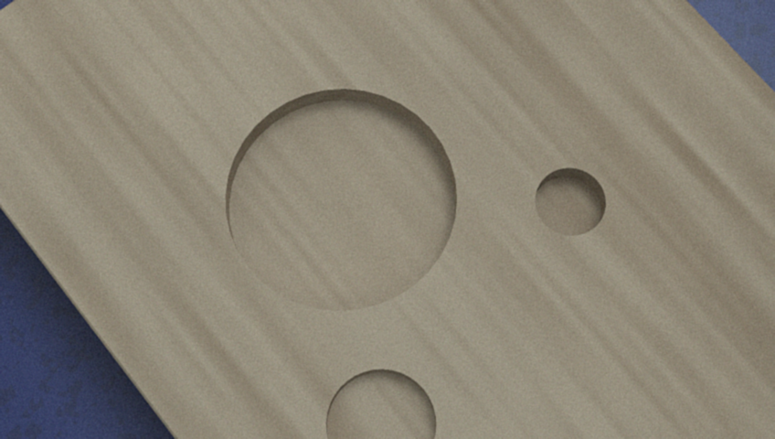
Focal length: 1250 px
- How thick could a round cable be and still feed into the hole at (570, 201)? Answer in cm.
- about 1.6 cm
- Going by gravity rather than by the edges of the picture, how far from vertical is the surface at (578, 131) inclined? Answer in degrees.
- about 90 degrees
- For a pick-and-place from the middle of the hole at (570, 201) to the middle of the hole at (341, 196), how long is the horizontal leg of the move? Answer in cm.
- about 5.1 cm
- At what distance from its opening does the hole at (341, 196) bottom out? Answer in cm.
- about 0.7 cm
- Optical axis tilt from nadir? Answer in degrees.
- about 16 degrees
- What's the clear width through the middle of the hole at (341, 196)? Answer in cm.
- about 5.1 cm
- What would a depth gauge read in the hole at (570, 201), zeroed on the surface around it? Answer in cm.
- about 0.7 cm
